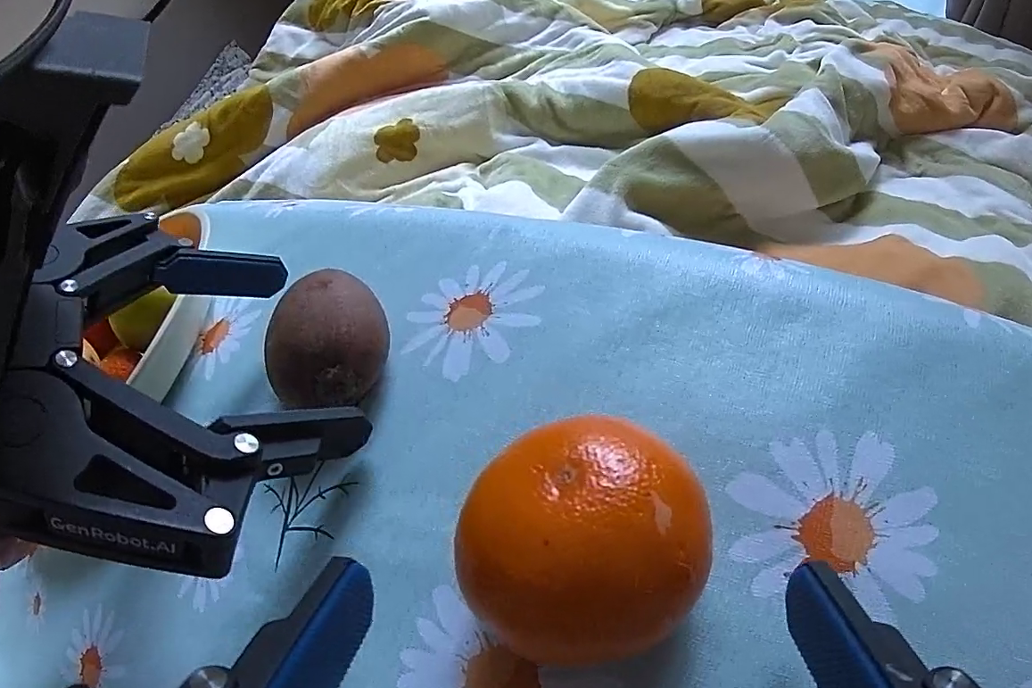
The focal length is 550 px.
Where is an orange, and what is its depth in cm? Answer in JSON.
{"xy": [583, 537], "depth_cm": 10.3}
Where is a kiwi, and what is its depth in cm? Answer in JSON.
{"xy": [326, 336], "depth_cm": 16.7}
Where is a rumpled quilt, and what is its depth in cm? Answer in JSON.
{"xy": [664, 104], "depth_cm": 50.9}
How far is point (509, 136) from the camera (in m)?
0.58
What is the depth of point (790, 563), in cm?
13.1
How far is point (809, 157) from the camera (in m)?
0.39
